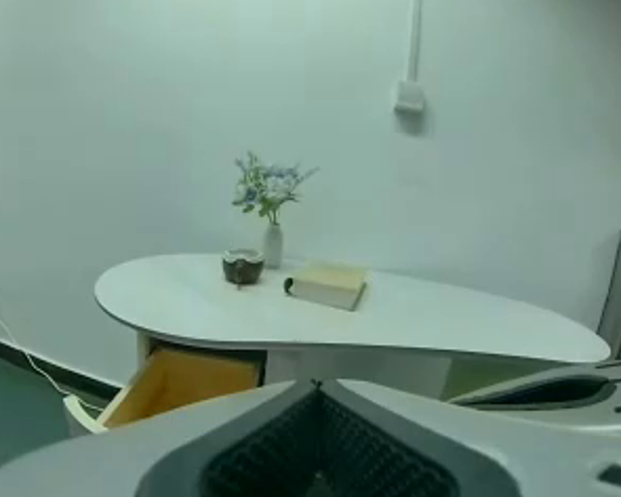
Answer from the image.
[INFO] the slim vase near (272, 247) distance from viewpoint: 91 centimeters
[INFO] foreground pick, point (487, 308) vs point (548, 154): point (487, 308)
[INFO] point (45, 310) observed depth: 114 centimeters
[INFO] point (548, 154) to the slim vase near (272, 247) dist: 103 centimeters
